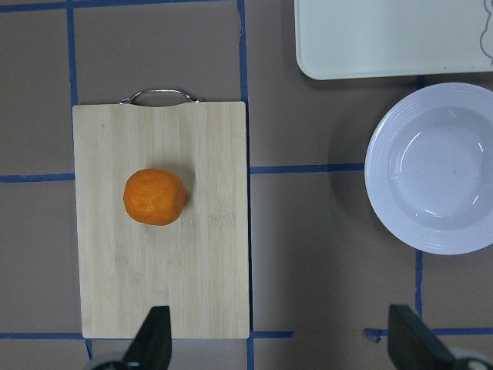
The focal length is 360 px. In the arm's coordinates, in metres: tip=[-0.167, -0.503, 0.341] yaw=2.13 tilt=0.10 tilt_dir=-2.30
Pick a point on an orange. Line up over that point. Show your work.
Orange: at (155, 192)
Going straight down, the gripper lands at: (266, 222)
Gap right in the image ≈ -0.134 m
Gap up in the image ≈ 0.048 m
Image right, in the arm's axes = (cos(yaw), sin(yaw)) = (cos(2.13), sin(2.13)) = (-0.531, 0.848)
Image up, in the arm's axes = (-sin(yaw), cos(yaw)) = (-0.848, -0.531)
Move = gap right × image right + gap up × image up = -0.134 × (-0.531, 0.848) + 0.048 × (-0.848, -0.531) = (0.030, -0.139) m
Goal = tip + move = (-0.167, -0.503) + (0.030, -0.139) = (-0.137, -0.642) m
Distance to move = √(0.030² + (-0.139)²) = 0.142 m
Already lined up (within 0.02 m)? 0.142 ≥ 0.02, so no
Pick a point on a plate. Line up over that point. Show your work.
Plate: at (428, 162)
Going straight down, the gripper lands at: (266, 222)
Gap right in the image ≈ 0.223 m
Gap up in the image ≈ 0.080 m
Image right, in the arm's axes = (cos(yaw), sin(yaw)) = (cos(2.13), sin(2.13)) = (-0.531, 0.848)
Image up, in the arm's axes = (-sin(yaw), cos(yaw)) = (-0.848, -0.531)
Move = gap right × image right + gap up × image up = 0.223 × (-0.531, 0.848) + 0.080 × (-0.848, -0.531) = (-0.186, 0.147) m
Goal = tip + move = (-0.167, -0.503) + (-0.186, 0.147) = (-0.353, -0.356) m
Distance to move = √((-0.186)² + 0.147²) = 0.237 m
Already lined up (within 0.02 m)? 0.237 ≥ 0.02, so no
